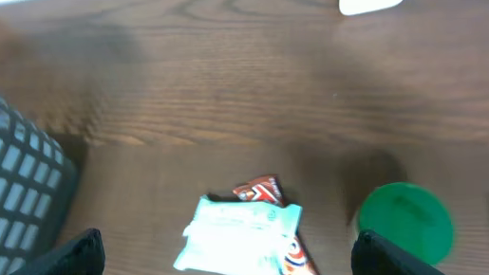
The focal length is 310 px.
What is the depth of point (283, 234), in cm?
29.6
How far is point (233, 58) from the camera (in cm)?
44.7
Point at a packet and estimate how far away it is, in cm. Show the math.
Pixel: (233, 228)
Opposite edges: (186, 228), (286, 246)
Size in the image = √((286 - 186)² + (246 - 228)²) = 102 px
Physical size ≈ 10.7 cm
Depth = focal length × physical size / size in the image = 310 × 10.7 / 102 = 32.5 cm
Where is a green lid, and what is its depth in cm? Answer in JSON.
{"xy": [404, 213], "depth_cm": 24.1}
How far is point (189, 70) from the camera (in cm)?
45.7
